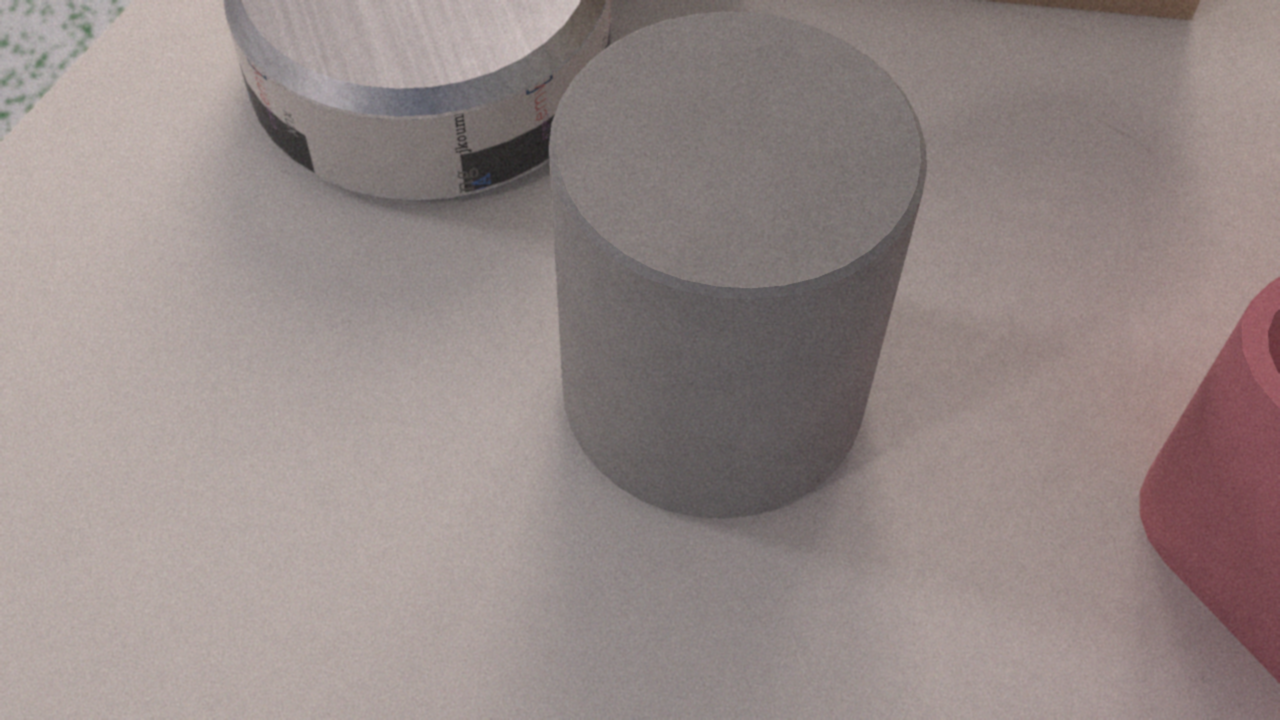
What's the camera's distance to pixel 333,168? 32.9 centimeters.
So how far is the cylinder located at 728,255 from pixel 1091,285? 12.5 centimeters.
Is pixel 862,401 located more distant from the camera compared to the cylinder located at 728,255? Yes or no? Yes.
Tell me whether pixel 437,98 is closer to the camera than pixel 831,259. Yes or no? No.
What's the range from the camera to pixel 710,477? 28.0 centimeters.
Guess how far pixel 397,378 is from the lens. 31.2 centimeters.
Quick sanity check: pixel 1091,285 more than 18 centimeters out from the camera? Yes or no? Yes.
